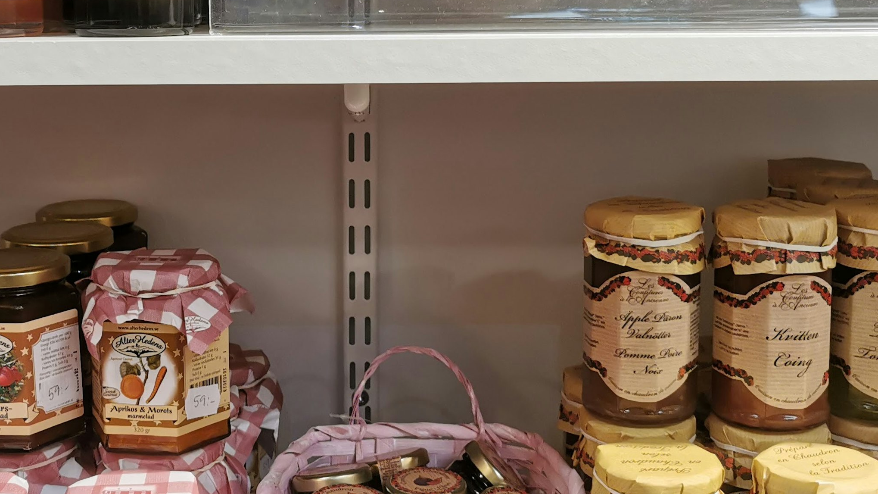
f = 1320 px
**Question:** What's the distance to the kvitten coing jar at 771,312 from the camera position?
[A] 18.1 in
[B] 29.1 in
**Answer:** B

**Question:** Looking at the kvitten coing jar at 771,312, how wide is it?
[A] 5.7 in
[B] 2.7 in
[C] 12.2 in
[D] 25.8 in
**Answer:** B

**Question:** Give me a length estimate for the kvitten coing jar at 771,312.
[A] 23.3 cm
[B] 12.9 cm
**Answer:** B

